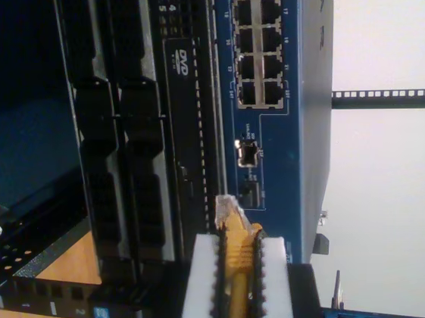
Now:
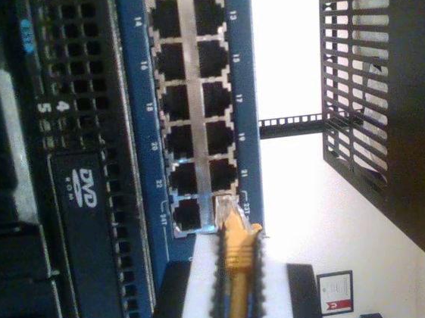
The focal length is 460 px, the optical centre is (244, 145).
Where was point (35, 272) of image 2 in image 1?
[152, 113]
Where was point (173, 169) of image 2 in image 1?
[239, 59]
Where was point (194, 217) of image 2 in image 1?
[251, 96]
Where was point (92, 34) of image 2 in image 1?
out of view
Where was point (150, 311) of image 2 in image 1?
[216, 152]
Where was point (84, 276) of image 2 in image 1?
[178, 121]
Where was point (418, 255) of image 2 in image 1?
out of view
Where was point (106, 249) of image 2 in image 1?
[192, 104]
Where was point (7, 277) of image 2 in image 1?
[137, 113]
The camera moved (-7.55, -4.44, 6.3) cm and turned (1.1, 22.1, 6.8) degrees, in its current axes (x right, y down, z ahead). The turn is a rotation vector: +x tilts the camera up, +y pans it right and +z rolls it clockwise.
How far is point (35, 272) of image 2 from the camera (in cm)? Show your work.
In image 1: (152, 113)
Lens distortion: small
Corrected for the turn = (152, 113) rotated by (-1.1, -22.1, -6.8) degrees = (-62, 142)
Shift in y = 142 − 272 = -130 px
Pixels from centre = 142 − 145 = -3 px
Depth = (focal length × move down − pixels from centre × move ahead) ÷ shift = (460 × (-4.44) − (-3) × 6.3) ÷ (-130) = (-2042.4 − (-18.9)) ÷ (-130) = -2023.5 ÷ (-130) = 15.6 cm
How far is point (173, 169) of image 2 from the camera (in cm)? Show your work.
In image 1: (239, 59)
Lens distortion: small
Corrected for the turn = (239, 59) rotated by (-1.1, -22.1, -6.8) degrees = (41, 74)
Shift in x = 41 − 173 = -132 px
Pixels from centre = 41 − 244 = -203 px
Depth = (focal length × move right − pixels from centre × move ahead) ÷ shift = (460 × (-7.55) − (-203) × 6.3) ÷ (-132) = (-3473 − (-1278.9)) ÷ (-132) = -2194.1 ÷ (-132) = 16.6 cm
